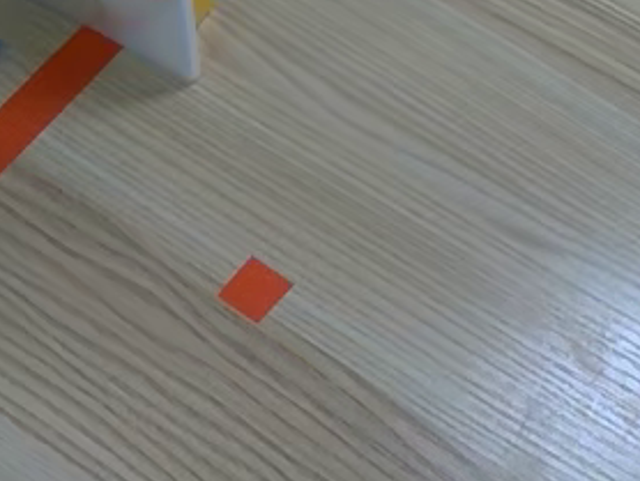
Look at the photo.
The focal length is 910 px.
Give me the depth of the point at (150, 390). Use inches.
12.5

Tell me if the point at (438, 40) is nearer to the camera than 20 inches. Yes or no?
Yes

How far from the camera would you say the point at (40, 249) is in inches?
13.4

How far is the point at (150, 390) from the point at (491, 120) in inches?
6.6

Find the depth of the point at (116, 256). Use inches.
13.4

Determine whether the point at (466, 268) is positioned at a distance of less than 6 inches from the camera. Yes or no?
No

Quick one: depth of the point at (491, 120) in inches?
14.3

